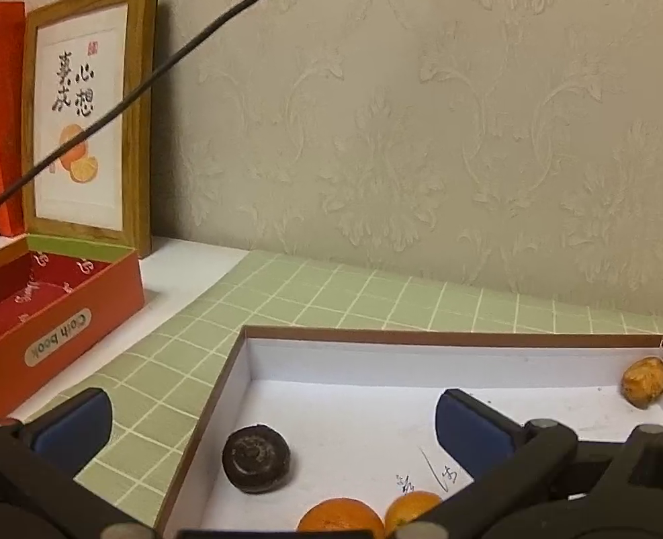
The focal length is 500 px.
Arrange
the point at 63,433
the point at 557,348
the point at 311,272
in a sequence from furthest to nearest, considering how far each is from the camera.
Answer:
the point at 311,272
the point at 557,348
the point at 63,433

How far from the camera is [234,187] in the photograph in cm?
60.1

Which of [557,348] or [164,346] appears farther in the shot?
[164,346]

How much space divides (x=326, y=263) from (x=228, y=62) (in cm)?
26.1

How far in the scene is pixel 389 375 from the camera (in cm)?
35.3

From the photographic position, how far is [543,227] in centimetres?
48.7

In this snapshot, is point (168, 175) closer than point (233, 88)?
No

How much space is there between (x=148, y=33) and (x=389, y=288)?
398mm

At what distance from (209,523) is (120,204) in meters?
0.442

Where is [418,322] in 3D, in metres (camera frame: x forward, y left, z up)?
(0.439, -0.077, -0.046)

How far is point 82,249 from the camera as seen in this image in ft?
1.554

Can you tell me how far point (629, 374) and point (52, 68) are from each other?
0.751m

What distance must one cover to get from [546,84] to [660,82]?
123mm

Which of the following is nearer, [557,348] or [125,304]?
[557,348]

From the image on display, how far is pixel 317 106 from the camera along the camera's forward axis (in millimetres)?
528

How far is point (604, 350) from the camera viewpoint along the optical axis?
336mm

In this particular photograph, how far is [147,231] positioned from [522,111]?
446mm

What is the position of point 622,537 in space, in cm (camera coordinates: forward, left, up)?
(5.5, -4.3, -3.7)

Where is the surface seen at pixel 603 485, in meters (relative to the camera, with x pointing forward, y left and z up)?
(0.069, -0.046, -0.035)

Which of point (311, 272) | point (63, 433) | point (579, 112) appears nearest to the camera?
point (63, 433)

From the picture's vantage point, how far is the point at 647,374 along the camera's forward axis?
0.315 m

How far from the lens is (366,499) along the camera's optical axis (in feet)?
0.858

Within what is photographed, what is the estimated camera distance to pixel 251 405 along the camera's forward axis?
338 mm
